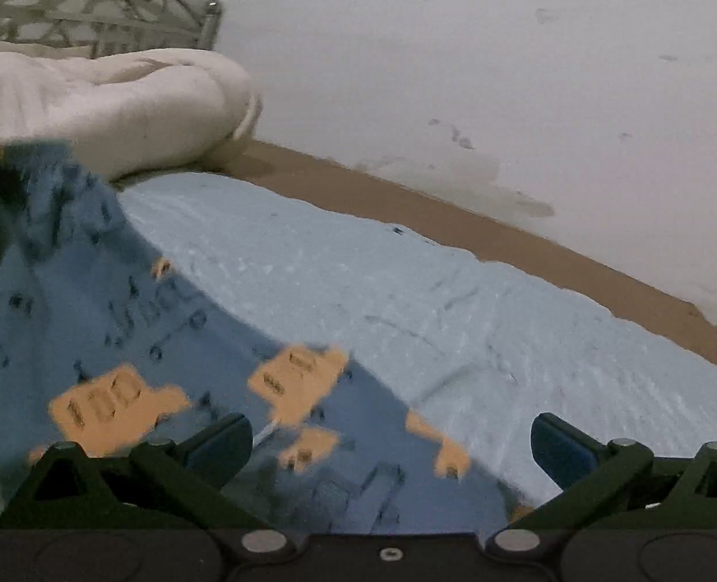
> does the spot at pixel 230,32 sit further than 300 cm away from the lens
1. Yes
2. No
2. No
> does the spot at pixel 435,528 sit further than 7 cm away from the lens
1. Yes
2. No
1. Yes
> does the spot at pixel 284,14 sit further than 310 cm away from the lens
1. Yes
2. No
2. No
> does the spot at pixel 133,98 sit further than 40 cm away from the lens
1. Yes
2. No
1. Yes
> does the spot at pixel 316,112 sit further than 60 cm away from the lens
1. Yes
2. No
1. Yes
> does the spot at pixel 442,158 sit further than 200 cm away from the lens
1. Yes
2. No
2. No
